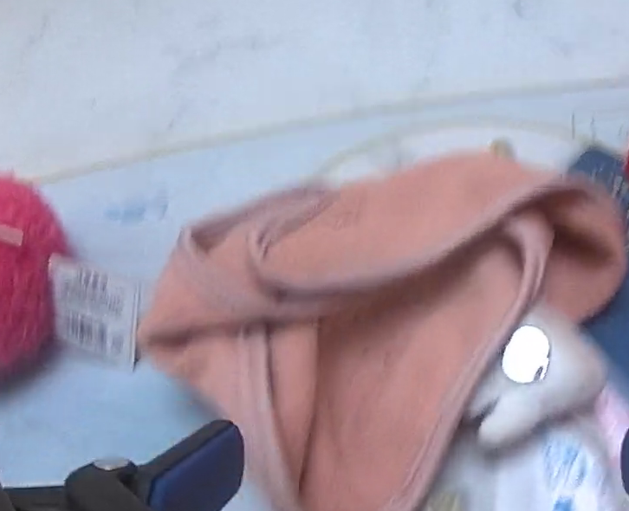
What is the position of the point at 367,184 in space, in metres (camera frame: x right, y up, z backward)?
(0.022, 0.029, -0.269)

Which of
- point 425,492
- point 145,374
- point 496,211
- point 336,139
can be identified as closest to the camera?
point 425,492

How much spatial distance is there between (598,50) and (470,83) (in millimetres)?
97

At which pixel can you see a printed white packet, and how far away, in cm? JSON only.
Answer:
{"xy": [573, 504], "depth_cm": 20.9}

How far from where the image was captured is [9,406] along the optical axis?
26.4cm

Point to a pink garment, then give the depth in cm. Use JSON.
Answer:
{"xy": [364, 287], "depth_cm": 22.9}

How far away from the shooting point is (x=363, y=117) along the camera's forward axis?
352 mm

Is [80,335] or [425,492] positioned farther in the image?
[80,335]

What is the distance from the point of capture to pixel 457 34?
395 mm

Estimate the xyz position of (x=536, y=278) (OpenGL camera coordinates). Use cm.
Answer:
(7.9, -0.8, -22.5)

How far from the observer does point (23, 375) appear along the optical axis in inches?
10.74

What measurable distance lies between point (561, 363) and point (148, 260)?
19.4 centimetres

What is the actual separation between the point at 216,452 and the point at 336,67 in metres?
0.303

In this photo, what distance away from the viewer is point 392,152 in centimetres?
33.4

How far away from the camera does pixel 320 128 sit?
0.349m

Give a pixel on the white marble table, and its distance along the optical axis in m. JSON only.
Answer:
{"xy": [277, 10], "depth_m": 0.430}

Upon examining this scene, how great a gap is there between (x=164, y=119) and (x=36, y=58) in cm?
14.9

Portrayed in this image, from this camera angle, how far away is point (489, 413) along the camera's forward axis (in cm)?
21.4

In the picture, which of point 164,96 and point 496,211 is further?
point 164,96

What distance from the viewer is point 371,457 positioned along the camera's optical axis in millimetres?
209
